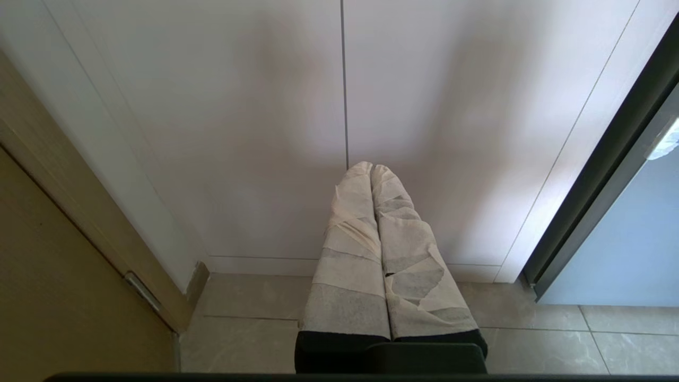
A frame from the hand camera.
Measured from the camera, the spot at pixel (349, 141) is 74.5cm away.
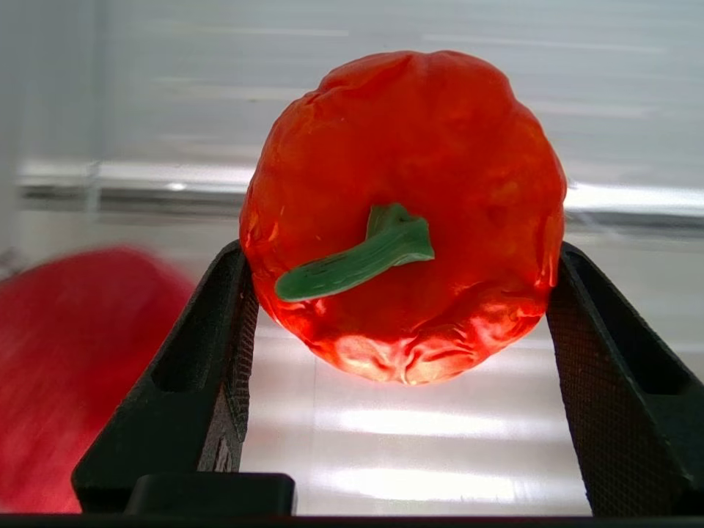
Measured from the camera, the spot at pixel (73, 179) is 20.1cm away.
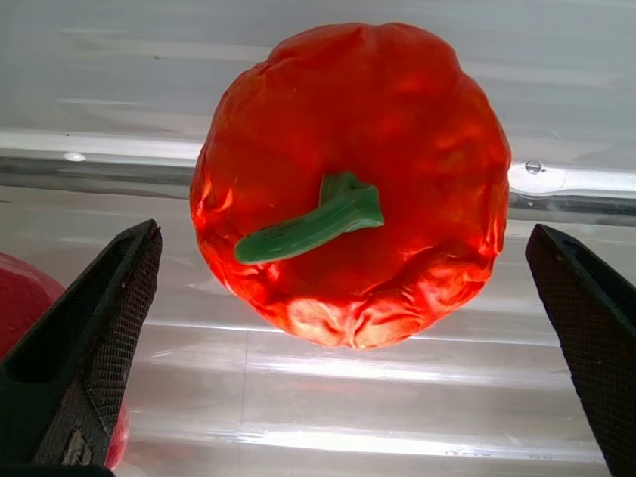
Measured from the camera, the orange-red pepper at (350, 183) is 9.9cm away.
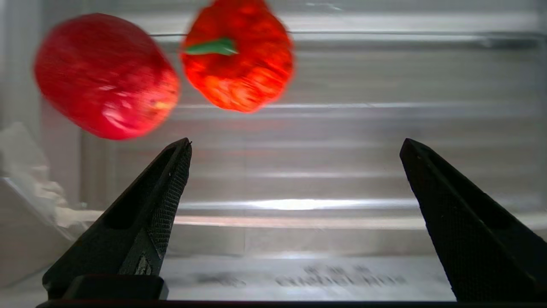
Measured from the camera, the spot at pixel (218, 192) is 25.4cm away.
